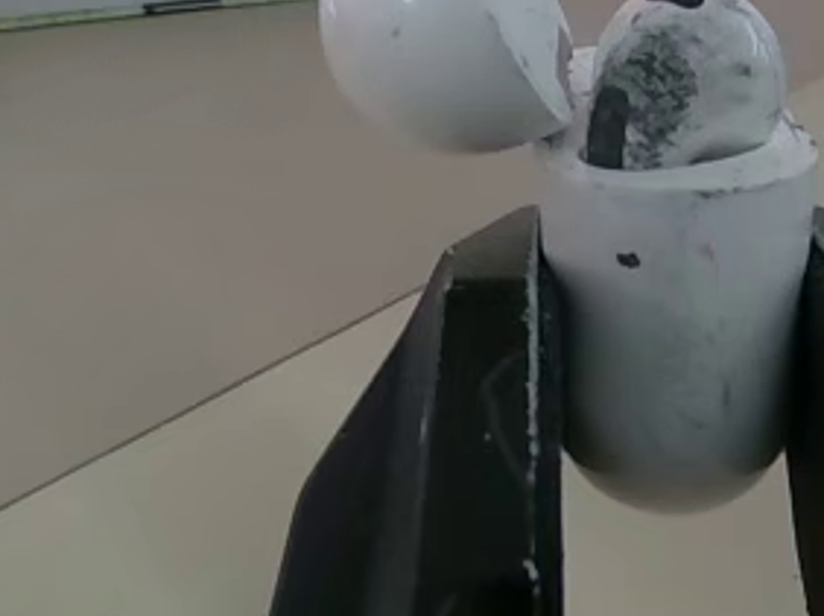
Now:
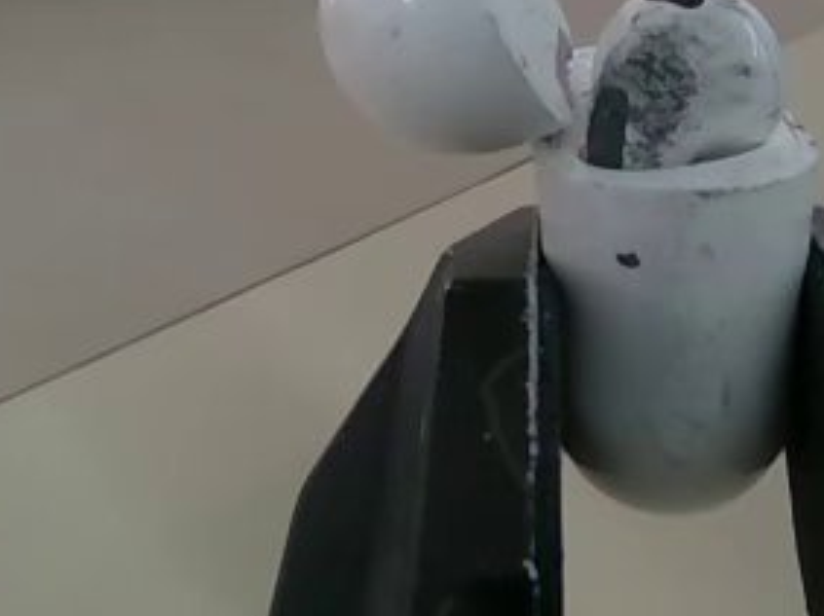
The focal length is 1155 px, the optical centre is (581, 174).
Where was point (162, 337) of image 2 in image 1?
[190, 414]
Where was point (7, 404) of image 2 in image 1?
[38, 490]
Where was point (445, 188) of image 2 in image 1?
hidden
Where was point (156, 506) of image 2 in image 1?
[194, 593]
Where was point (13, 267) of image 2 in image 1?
[37, 345]
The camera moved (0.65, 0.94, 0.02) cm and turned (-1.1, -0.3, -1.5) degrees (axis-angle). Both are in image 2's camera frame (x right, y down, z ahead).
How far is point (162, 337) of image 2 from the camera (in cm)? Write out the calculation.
Match in image 1: (190, 414)
Lens distortion: small
Corrected for the turn = (190, 414) rotated by (1.1, 0.3, 1.5) degrees = (192, 380)
Disparity in y = 380 − 337 = 43 px
Pixels from centre = 380 − 174 = 206 px
Depth = (focal length × move down − pixels from centre × move ahead) ÷ disparity = (1155 × 0.94 − 206 × 0.02) ÷ 43 = (1085.7 − 4.12) ÷ 43 = 1081.58 ÷ 43 = 25.2 cm
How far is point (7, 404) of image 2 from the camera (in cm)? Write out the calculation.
Match in image 1: (38, 490)
Lens distortion: too large to triangulate
Depth ≈ 22.4 cm
